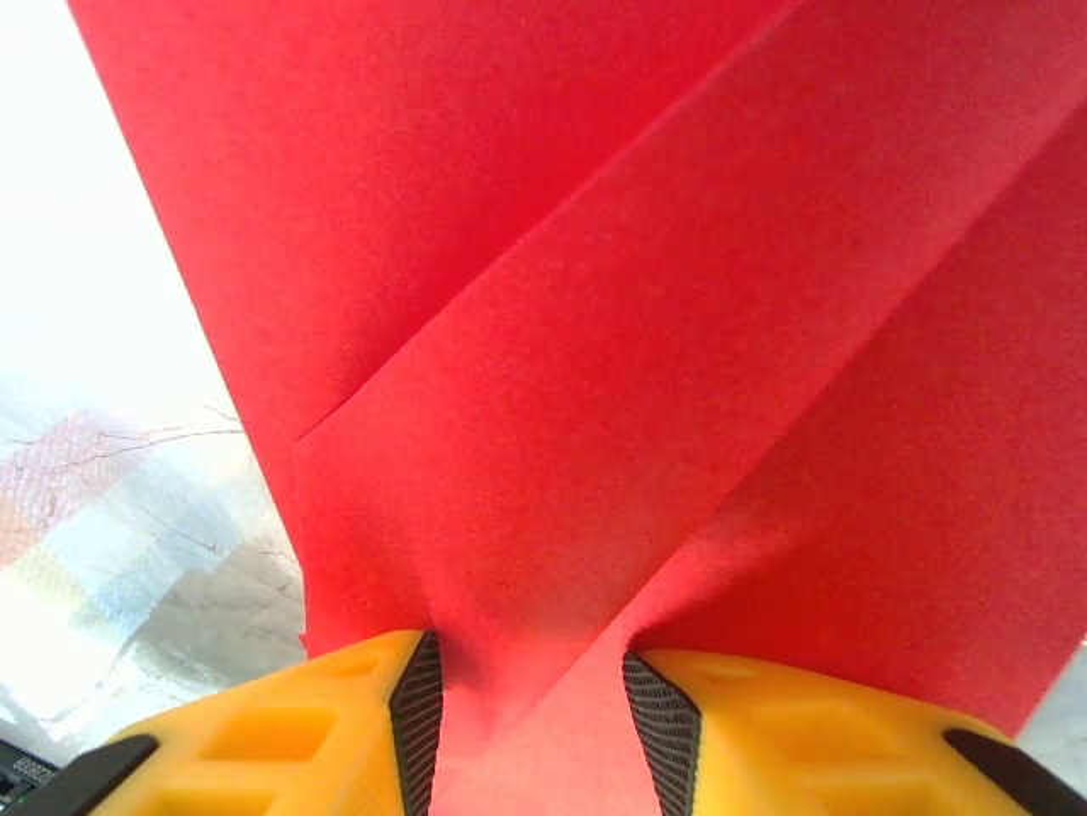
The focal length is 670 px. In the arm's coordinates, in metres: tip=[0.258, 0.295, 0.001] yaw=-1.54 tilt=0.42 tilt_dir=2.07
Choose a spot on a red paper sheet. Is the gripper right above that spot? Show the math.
Red paper sheet: at (552, 279)
Spot straight below the gripper: (546, 662)
Offset right in the picture ≈ 0.001 m
Offset up in the picture ≈ 0.056 m
Picture right, in the arm's axes = (cos(yaw), sin(yaw)) = (cos(-1.54), sin(-1.54)) = (0.031, -1.000)
Picture up, in the arm's axes = (-sin(yaw), cos(yaw)) = (1.000, 0.031)
Move = offset right × picture right + offset up × picture up = 0.001 × (0.031, -1.000) + 0.056 × (1.000, 0.031) = (0.056, 0.001) m
Goal = tip + move = (0.258, 0.295) + (0.056, 0.001) = (0.314, 0.296) m
Length of the move = √(0.056² + 0.001²) = 0.056 m
Lined up (within 0.02 m)? 0.056 ≥ 0.02, so no
